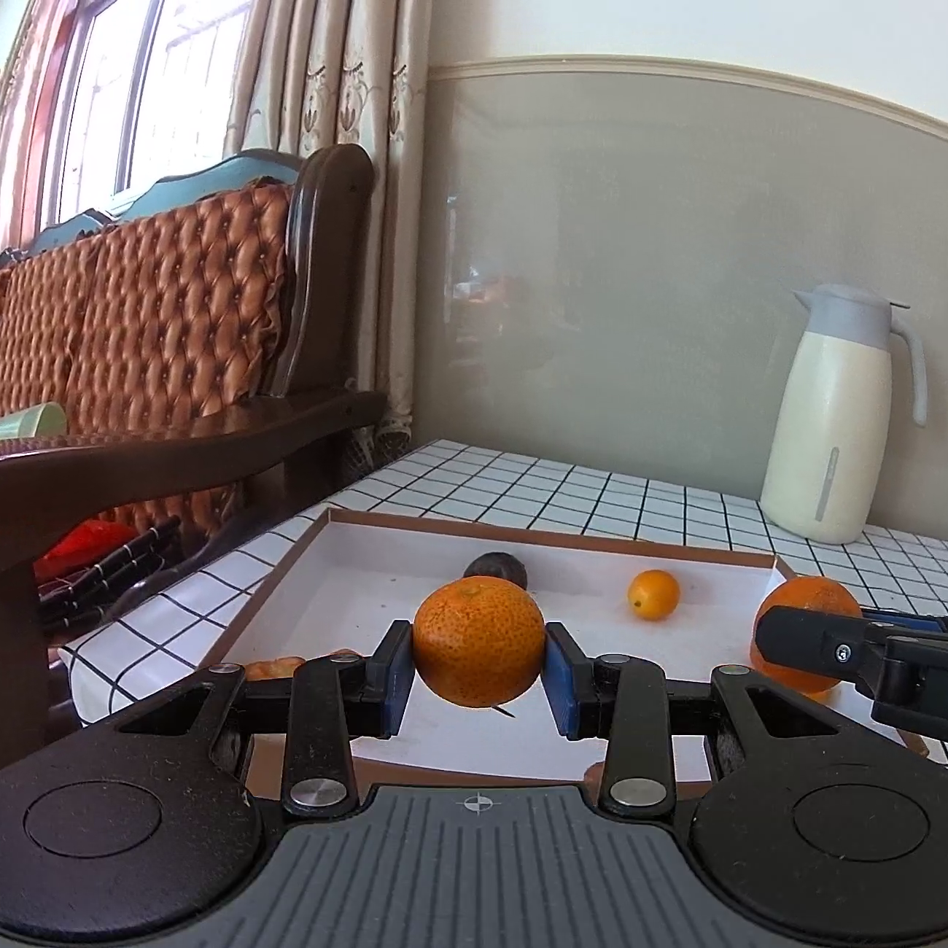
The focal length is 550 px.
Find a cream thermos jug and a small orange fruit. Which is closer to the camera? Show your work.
Cream thermos jug: at (837, 396), depth ≈ 46.0 cm
Small orange fruit: at (655, 593), depth ≈ 34.0 cm
Comparison: 34.0 < 46.0
Closer: small orange fruit
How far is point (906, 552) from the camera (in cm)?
48.7
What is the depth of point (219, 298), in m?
0.599
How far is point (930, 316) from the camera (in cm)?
48.4
